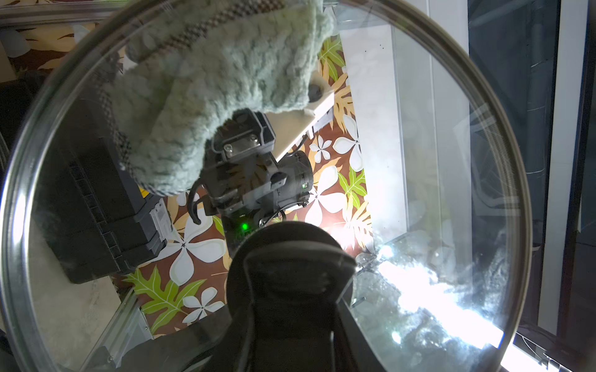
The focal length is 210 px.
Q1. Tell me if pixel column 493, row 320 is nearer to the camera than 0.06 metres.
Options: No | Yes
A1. No

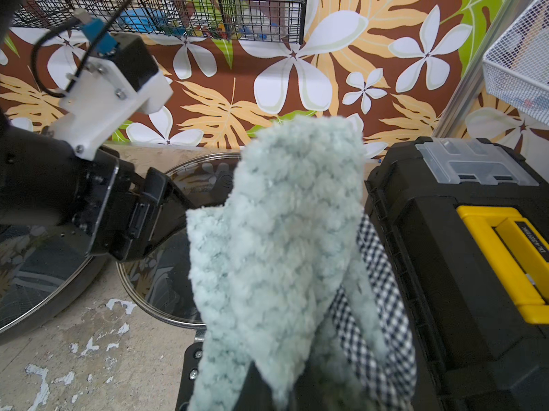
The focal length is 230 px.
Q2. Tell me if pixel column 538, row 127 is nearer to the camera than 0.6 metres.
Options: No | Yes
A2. Yes

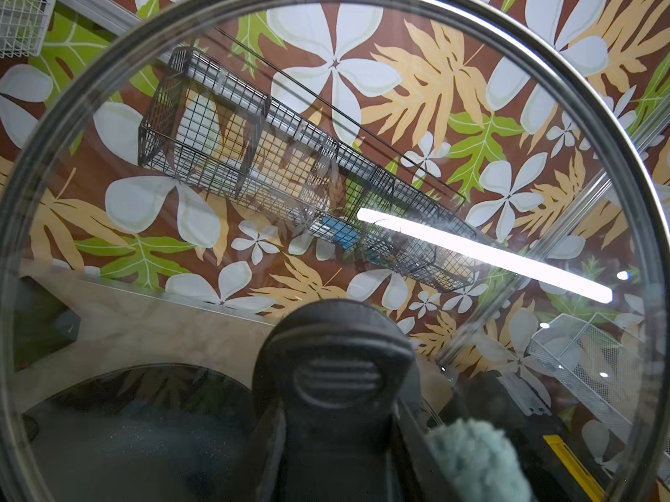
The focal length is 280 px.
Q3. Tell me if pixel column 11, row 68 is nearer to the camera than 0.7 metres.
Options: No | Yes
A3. Yes

